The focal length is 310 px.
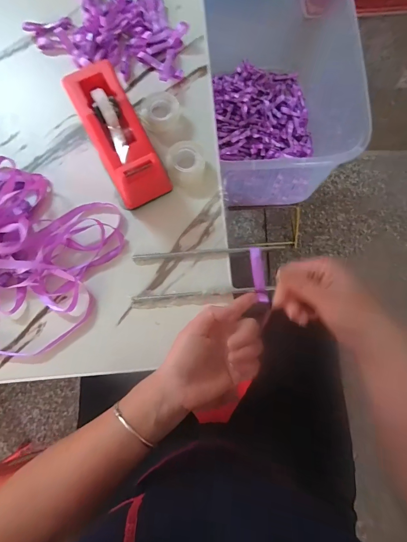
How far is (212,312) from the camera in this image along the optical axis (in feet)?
1.008

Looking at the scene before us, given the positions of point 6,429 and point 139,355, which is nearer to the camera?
point 139,355

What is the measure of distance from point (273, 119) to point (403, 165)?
2.517ft

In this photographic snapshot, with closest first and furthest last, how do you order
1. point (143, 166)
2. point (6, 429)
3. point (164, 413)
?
1. point (164, 413)
2. point (143, 166)
3. point (6, 429)

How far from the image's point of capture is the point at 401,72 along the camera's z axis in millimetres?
1346

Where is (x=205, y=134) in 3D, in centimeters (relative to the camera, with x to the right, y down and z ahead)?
(0.2, -17.8, 40.2)

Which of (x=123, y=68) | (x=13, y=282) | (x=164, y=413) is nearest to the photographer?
(x=164, y=413)

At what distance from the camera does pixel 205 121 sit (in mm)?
405

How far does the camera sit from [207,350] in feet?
0.995

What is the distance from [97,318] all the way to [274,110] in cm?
74.7

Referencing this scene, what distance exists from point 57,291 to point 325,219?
1053mm

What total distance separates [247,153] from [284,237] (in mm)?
456

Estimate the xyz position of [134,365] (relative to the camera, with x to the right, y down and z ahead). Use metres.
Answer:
(-0.077, 0.105, 0.344)

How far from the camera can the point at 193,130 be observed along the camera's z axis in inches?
15.88

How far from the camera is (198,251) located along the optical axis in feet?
1.208

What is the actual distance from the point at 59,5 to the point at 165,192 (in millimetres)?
423

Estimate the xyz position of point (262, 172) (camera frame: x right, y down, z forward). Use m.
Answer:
(0.147, -0.247, 0.772)

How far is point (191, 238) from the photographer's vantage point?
37.4cm

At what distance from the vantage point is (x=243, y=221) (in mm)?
1171

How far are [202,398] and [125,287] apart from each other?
15.0 cm

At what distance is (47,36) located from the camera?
1.425 ft

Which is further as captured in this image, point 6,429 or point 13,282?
point 6,429
